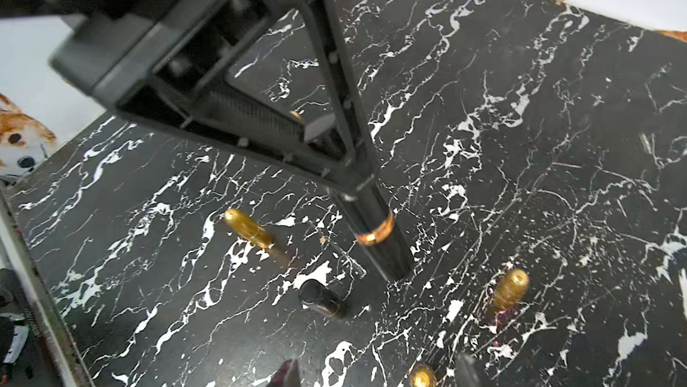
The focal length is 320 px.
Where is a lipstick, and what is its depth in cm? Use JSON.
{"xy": [380, 235], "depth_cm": 13.7}
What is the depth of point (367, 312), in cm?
31.0
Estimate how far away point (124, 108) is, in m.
0.070
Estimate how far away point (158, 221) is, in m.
0.401
